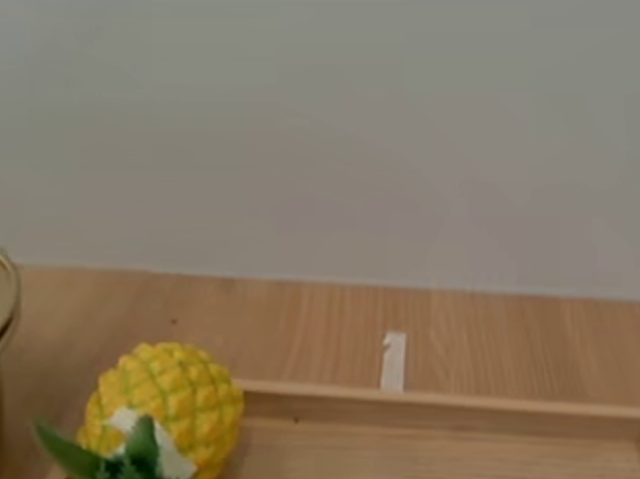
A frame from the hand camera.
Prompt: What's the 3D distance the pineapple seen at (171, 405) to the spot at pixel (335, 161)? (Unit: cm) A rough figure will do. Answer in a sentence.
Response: A string stretched from the pineapple seen at (171, 405) to the spot at pixel (335, 161) would measure 22 cm.

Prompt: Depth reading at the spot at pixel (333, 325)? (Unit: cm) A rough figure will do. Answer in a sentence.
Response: The spot at pixel (333, 325) sits 45 cm from the camera.

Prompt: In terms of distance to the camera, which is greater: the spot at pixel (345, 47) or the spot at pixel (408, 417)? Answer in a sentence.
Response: Between the spot at pixel (345, 47) and the spot at pixel (408, 417), the greater distance from the camera belongs to the spot at pixel (345, 47).

